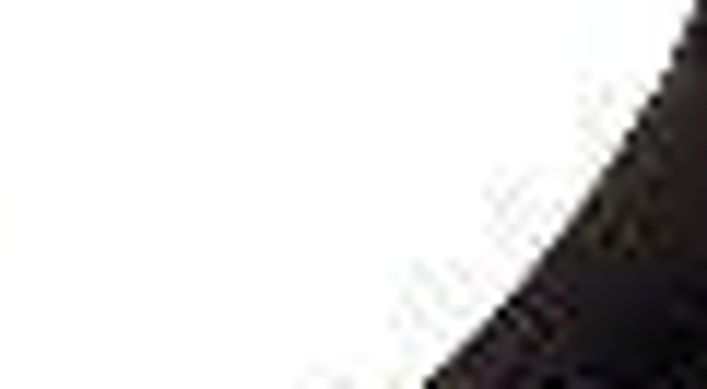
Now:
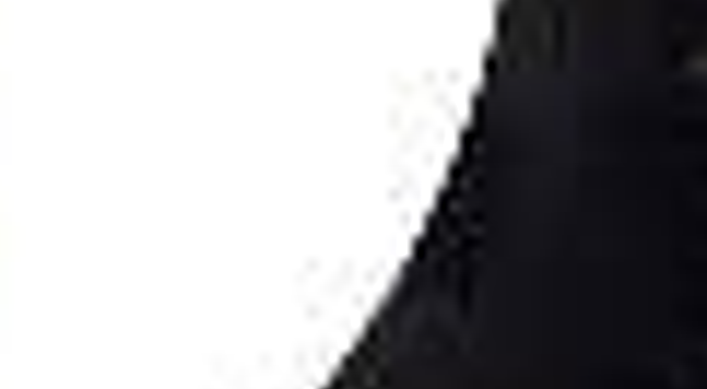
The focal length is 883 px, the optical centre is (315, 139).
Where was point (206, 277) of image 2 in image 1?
[418, 59]
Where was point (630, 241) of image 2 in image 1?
out of view
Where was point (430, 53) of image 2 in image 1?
out of view
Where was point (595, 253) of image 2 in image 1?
out of view
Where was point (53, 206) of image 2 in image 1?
out of view
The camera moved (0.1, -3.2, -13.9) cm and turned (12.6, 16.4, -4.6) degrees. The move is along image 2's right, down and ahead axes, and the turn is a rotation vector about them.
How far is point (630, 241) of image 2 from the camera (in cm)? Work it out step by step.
Match in image 1: out of view, so can't triangulate
Depth by eye: about 185.1 cm
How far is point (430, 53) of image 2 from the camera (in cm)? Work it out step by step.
Match in image 1: out of view, so can't triangulate
Depth by eye: about 57.1 cm
